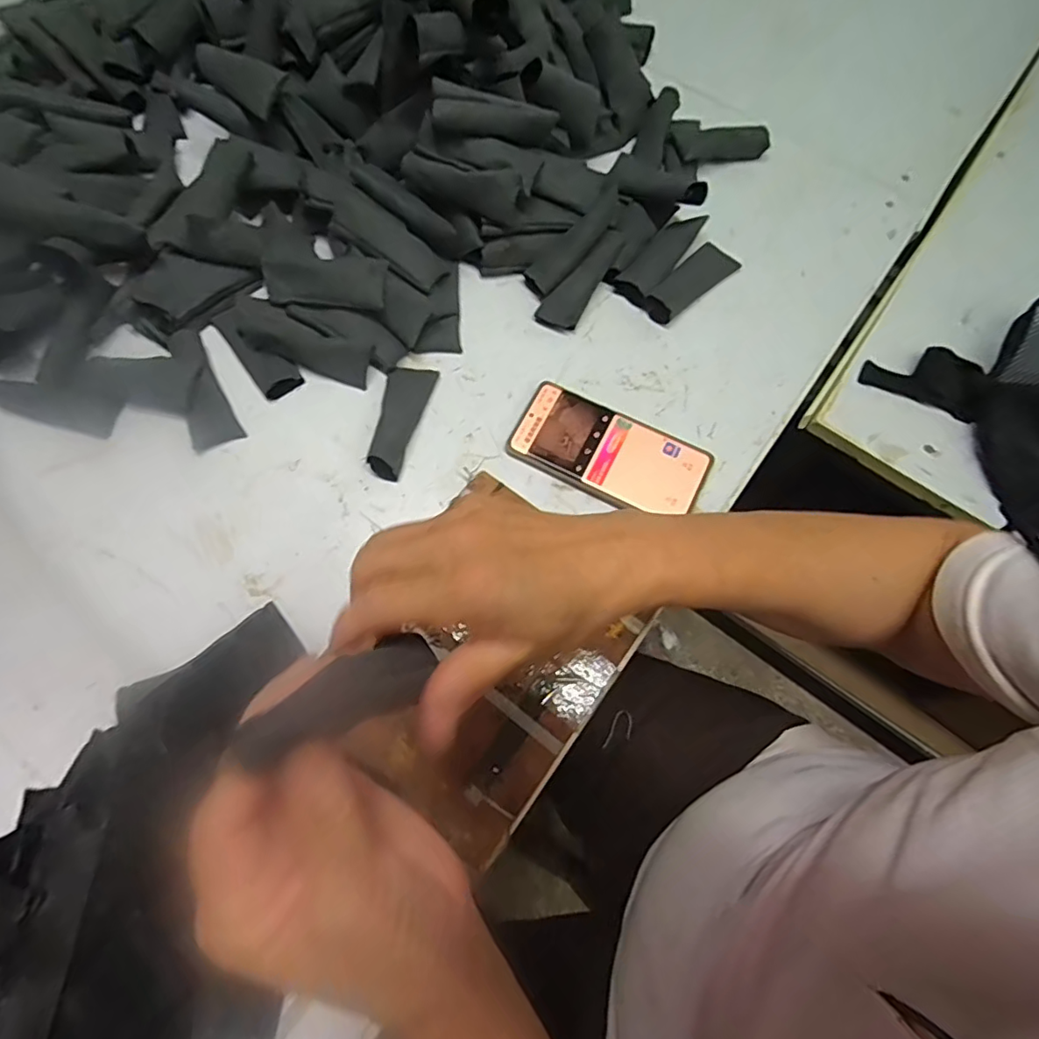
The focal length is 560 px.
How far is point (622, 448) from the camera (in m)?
0.461
